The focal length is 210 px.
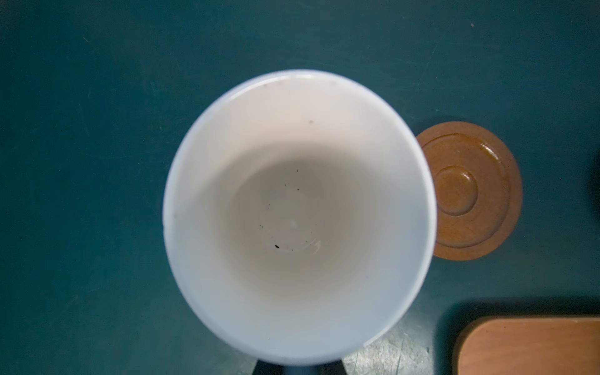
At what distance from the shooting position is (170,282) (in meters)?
0.180

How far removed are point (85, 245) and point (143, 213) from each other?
0.179 ft

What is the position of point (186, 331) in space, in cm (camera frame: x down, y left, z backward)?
(10.1, 9.4, -17.9)

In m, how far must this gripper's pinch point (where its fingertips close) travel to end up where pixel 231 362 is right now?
0.125

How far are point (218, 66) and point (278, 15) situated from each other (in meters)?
0.069

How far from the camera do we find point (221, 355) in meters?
0.179

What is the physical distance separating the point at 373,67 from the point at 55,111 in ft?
0.923

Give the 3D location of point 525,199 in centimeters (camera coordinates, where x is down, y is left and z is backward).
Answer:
(-0.4, -20.7, -18.9)

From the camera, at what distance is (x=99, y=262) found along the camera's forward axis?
0.179 metres

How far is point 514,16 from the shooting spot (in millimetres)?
192

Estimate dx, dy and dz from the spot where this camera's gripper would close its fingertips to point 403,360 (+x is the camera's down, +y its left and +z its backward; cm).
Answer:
(7.5, -9.4, -8.8)

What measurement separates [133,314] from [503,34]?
40.1cm

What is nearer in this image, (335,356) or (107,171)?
(335,356)

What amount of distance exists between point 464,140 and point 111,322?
33.5 centimetres

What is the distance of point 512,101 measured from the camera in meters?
0.190

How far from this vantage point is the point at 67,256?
17.9cm

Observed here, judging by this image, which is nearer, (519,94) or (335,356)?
(335,356)

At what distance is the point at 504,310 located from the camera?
0.185m

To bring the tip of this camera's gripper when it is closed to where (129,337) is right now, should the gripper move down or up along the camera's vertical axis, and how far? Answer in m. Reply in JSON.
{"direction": "down", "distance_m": 0.055}

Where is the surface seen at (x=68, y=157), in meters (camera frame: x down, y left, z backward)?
(-0.039, 0.196, -0.181)

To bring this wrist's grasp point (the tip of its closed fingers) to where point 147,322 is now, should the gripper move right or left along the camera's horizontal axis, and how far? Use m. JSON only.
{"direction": "left", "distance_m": 0.126}

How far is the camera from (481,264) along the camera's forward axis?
18.6 centimetres

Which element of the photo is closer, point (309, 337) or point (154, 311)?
point (309, 337)

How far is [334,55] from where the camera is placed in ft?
0.617

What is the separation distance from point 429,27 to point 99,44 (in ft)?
0.961
